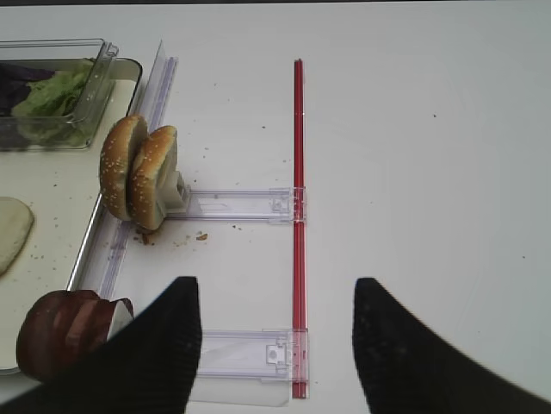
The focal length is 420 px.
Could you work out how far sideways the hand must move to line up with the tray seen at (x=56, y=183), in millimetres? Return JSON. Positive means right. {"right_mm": -217}
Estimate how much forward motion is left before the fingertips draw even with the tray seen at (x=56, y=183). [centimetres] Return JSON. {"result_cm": 29.6}
